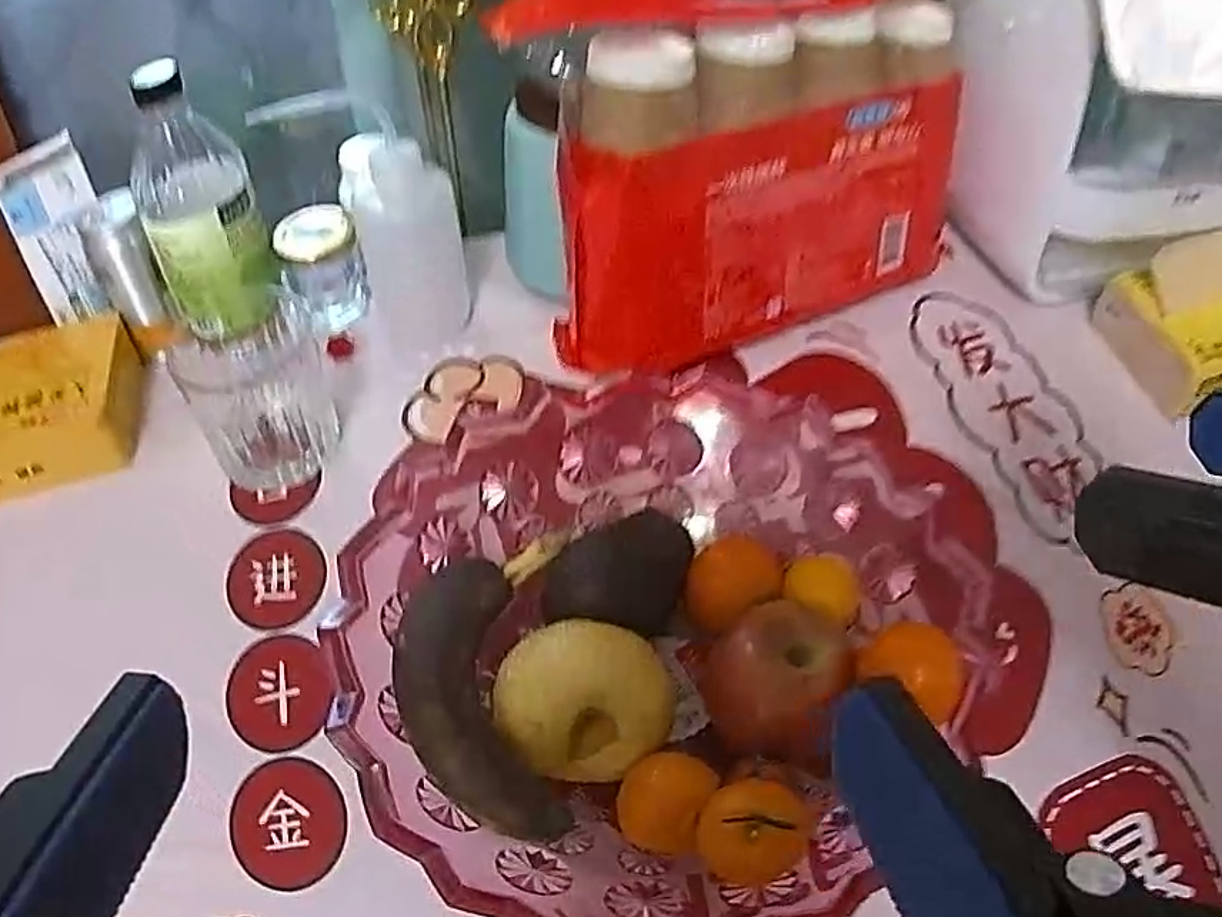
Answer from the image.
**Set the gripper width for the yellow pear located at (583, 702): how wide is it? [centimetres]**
6.8 cm

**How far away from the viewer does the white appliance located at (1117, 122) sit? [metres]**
0.413 m

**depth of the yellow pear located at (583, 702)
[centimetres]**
32.1 cm

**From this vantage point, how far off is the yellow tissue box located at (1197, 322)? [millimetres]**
432 mm

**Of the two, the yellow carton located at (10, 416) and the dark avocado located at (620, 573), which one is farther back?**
The yellow carton

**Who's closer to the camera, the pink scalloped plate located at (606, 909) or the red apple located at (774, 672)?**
The pink scalloped plate

